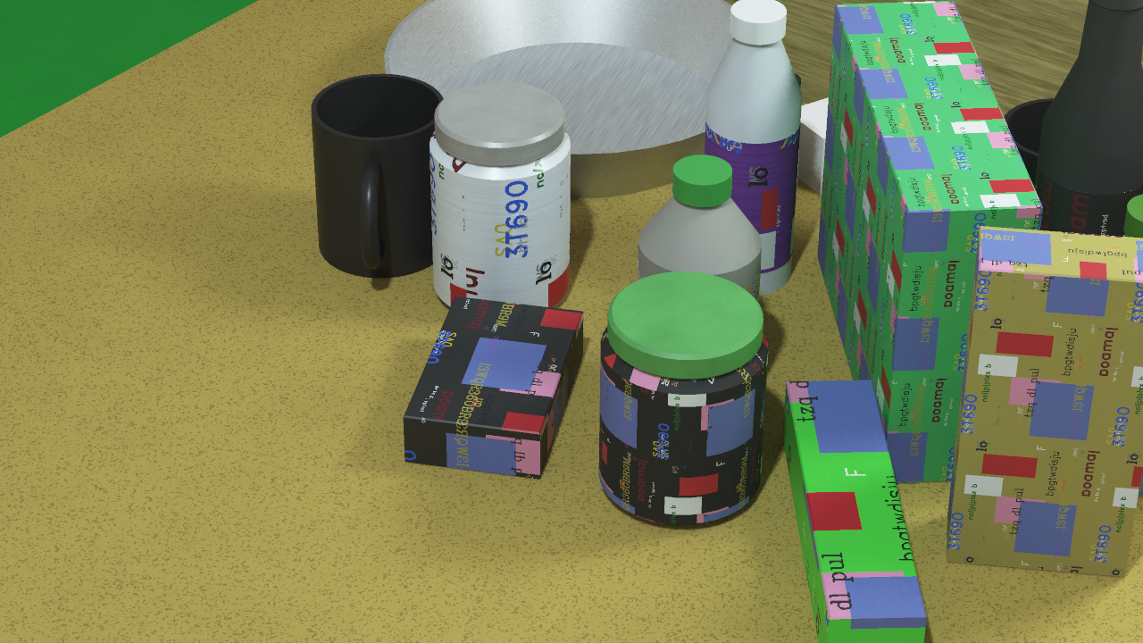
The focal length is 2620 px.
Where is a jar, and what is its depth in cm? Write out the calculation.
Position in the image: (682, 398)
Opposite edges: (674, 525), (689, 271)
Span in the image = sqrt((689 - 674)^2 + (525 - 271)^2) = 254 px
Physical span ≈ 12.7 cm
Depth = focal length * physical span / span in the image = 2620 * 12.7 / 254 = 131.0 cm
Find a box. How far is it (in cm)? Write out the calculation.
Position in the image: (850, 515)
Opposite edges: (797, 522), (900, 504)
Span in the image = sqrt((900 - 797)^2 + (522 - 504)^2) = 105 px
Physical span ≈ 5.2 cm
Depth = focal length * physical span / span in the image = 2620 * 5.2 / 105 = 129.8 cm
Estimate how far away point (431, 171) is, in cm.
143.3
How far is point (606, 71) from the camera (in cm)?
169.1
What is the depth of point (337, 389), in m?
1.408
